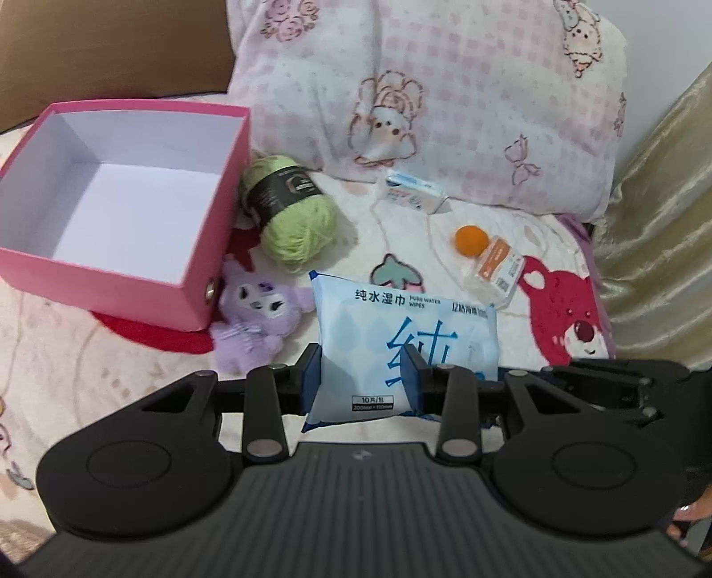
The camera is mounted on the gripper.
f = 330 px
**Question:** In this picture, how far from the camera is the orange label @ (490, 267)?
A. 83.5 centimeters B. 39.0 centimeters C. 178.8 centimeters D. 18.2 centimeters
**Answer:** B.

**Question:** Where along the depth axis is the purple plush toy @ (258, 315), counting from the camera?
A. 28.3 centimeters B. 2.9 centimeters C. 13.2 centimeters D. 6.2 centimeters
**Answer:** A.

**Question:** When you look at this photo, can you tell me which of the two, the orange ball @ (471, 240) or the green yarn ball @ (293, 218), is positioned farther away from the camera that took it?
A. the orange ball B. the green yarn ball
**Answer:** A.

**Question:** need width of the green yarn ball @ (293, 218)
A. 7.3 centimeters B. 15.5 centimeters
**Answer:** A.

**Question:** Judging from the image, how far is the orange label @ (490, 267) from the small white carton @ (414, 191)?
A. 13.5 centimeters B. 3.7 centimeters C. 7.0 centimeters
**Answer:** A.

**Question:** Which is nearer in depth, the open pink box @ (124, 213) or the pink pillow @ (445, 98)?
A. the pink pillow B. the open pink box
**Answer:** B.

